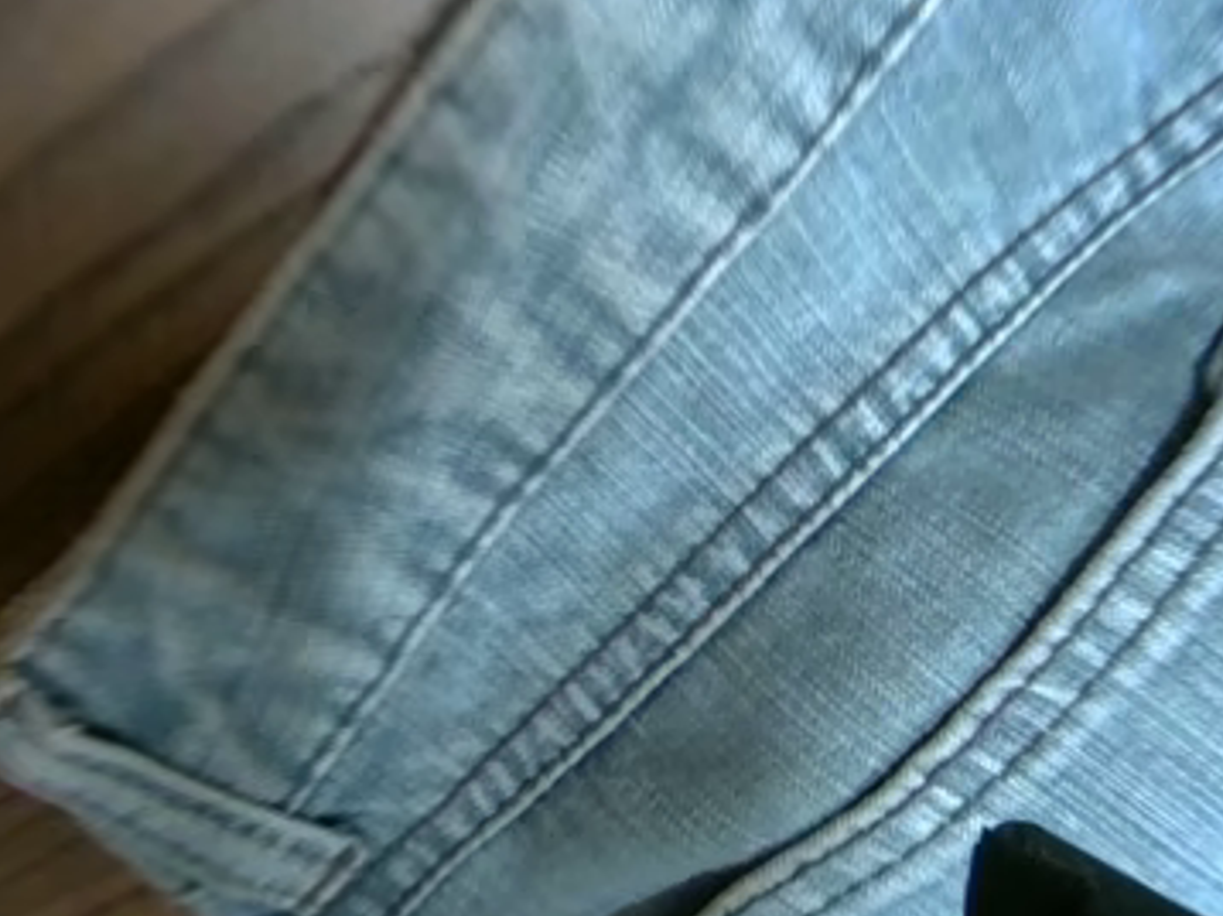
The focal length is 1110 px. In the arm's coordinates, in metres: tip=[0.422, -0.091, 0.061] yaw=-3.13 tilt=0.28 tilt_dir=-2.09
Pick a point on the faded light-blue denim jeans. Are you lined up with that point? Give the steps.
Faded light-blue denim jeans: pixel (855, 456)
Spot straight below the gripper: (406, 624)
Offset right in the picture ≈ 0.065 m
Offset up in the picture ≈ 0.022 m
Picture right, in the arm's axes = (cos(yaw), sin(yaw)) = (cos(-3.13), sin(-3.13)) = (-1.000, -0.012)
Picture up, in the arm's axes = (-sin(yaw), cos(yaw)) = (0.012, -1.000)
Move = offset right · picture right + offset up · picture up = 0.065 · (-1.000, -0.012) + 0.022 · (0.012, -1.000) = (-0.065, -0.023) m
Goal = tip + move = (0.422, -0.091) + (-0.065, -0.023) = (0.357, -0.114) m
Length of the move = √((-0.065)² + (-0.023)²) = 0.069 m
Lined up (within 0.02 m)? 0.069 ≥ 0.02, so no
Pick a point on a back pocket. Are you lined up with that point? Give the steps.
Back pocket: pixel (1173, 743)
Spot straight below the gripper: (406, 624)
Offset right in the picture ≈ 0.117 m
Offset up in the picture ≈ -0.021 m
Picture right, in the arm's axes = (cos(yaw), sin(yaw)) = (cos(-3.13), sin(-3.13)) = (-1.000, -0.012)
Picture up, in the arm's axes = (-sin(yaw), cos(yaw)) = (0.012, -1.000)
Move = offset right · picture right + offset up · picture up = 0.117 · (-1.000, -0.012) + (-0.021) · (0.012, -1.000) = (-0.117, 0.020) m
Goal = tip + move = (0.422, -0.091) + (-0.117, 0.020) = (0.305, -0.071) m
Length of the move = √((-0.117)² + 0.020²) = 0.119 m
Lined up (within 0.02 m)? 0.119 ≥ 0.02, so no
